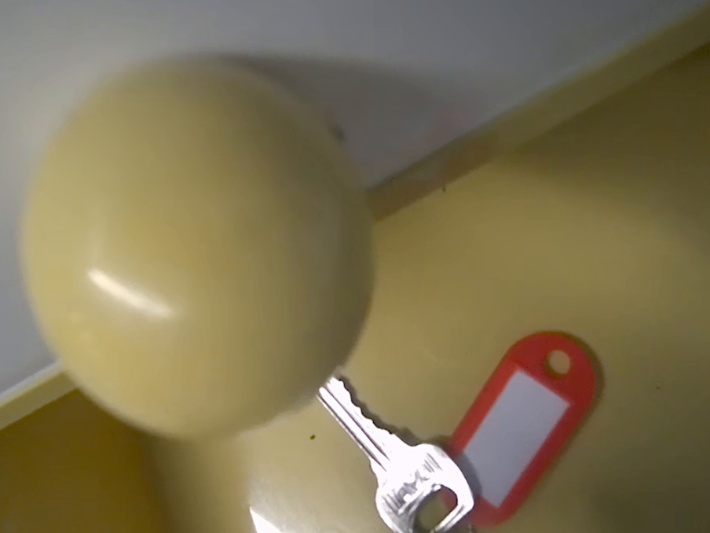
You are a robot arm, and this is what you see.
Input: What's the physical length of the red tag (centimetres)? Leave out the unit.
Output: 4.1
